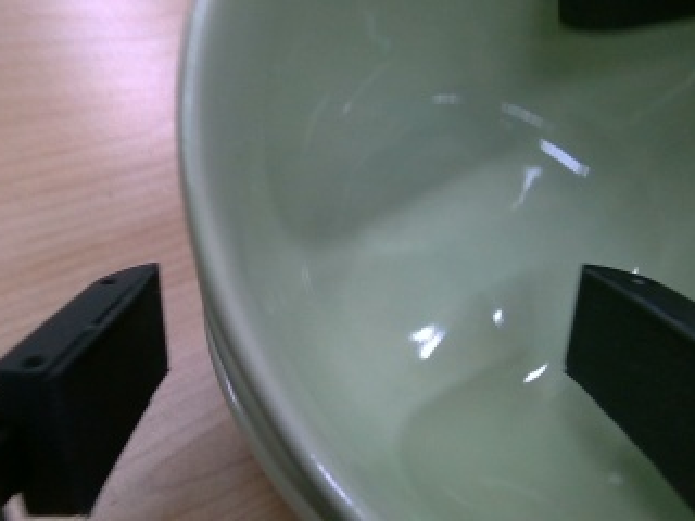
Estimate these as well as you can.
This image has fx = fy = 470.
The distance between the lens and pixel 3,415 is 6 cm.
Pixel 116,291 lies at roughly 8 cm from the camera.
For pixel 205,489 versus pixel 107,85, closer to the camera is pixel 205,489.
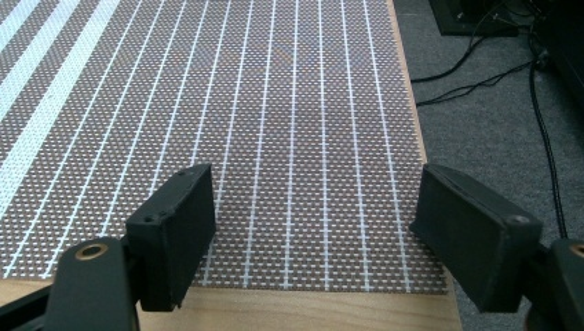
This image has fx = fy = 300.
The distance between the lens and the striped mat @ 276,104 is 13 cm.
Pixel 273,304 lies at roughly 9 cm from the camera.
For pixel 577,111 versus pixel 127,134, closer to the camera is pixel 127,134.
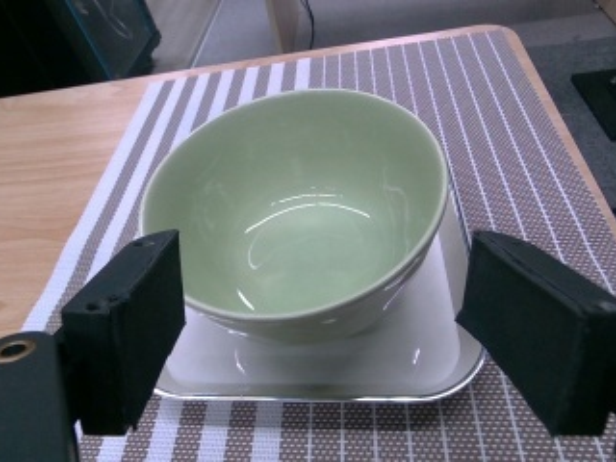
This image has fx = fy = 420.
The distance between the lens and the bowl @ 297,206 is 23 cm.
Pixel 337,230 lies at roughly 22 cm from the camera.
For pixel 353,355 versus pixel 441,156, closer to the camera is pixel 441,156.
